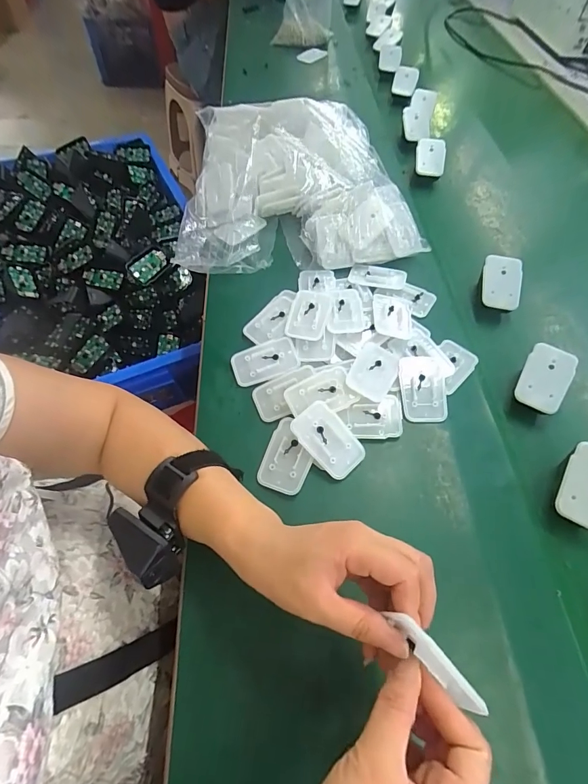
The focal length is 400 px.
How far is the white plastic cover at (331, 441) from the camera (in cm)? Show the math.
Endpoints: (303, 411), (353, 470)
True size ~ 7.2 cm
Apparent size = sqrt((353 - 303)**2 + (470 - 411)**2) = 77 px
Depth = focal length * true size / apparent size = 400 * 7.2 / 77 = 37.4 cm
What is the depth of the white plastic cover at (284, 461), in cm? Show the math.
Endpoints: (290, 418), (262, 486)
True size ~ 6.8 cm
Apparent size = sqrt((290 - 262)**2 + (486 - 418)**2) = 74 px
Depth = focal length * true size / apparent size = 400 * 6.8 / 74 = 36.8 cm
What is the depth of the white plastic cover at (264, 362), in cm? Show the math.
Endpoints: (233, 373), (295, 350)
True size ~ 7.1 cm
Apparent size = sqrt((295 - 233)**2 + (373 - 350)**2) = 66 px
Depth = focal length * true size / apparent size = 400 * 7.1 / 66 = 43.0 cm
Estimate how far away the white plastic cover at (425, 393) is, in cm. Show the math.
Endpoints: (422, 356), (422, 423)
True size ~ 6.9 cm
Apparent size = 423 - 356 = 67 px
Depth = focal length * true size / apparent size = 400 * 6.9 / 67 = 41.2 cm
